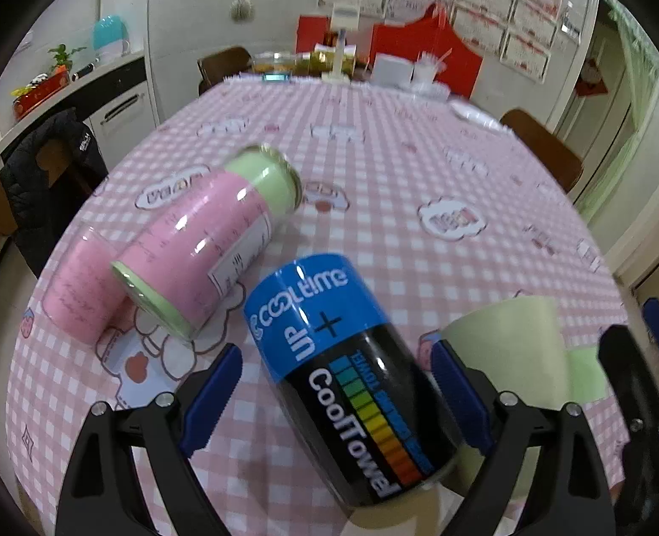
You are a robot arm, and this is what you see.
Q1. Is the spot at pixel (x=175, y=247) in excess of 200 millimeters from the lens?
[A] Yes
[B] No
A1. B

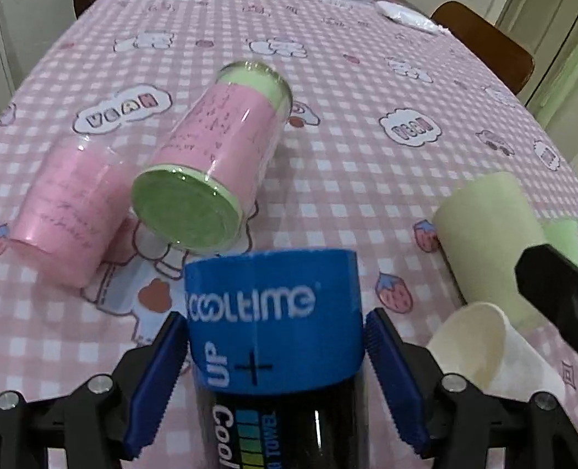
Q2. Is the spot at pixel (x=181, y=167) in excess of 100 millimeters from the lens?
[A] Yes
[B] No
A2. A

